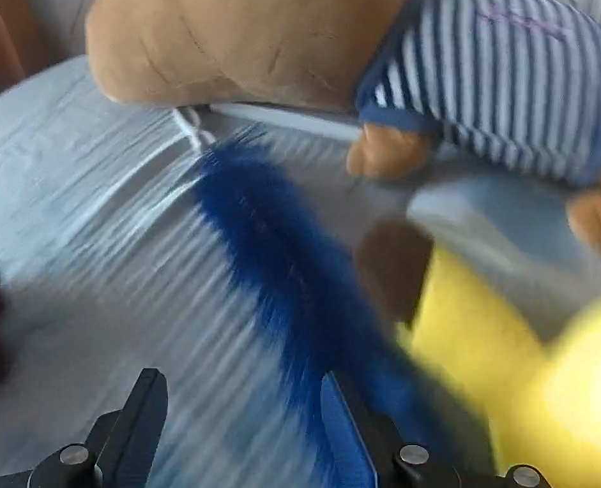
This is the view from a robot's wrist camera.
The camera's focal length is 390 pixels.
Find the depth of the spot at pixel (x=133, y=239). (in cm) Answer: 23.4 centimeters
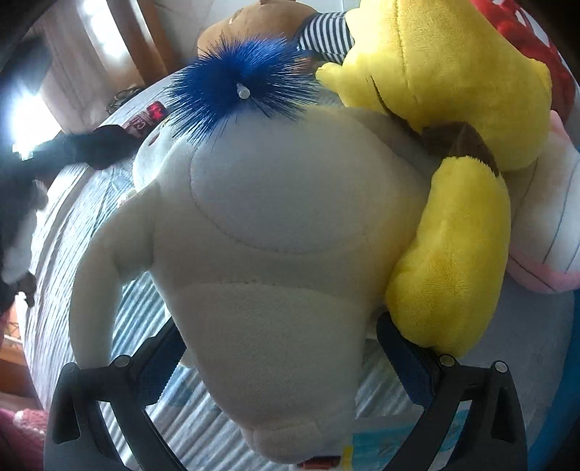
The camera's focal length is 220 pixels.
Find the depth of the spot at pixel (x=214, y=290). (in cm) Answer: 7.6 centimeters
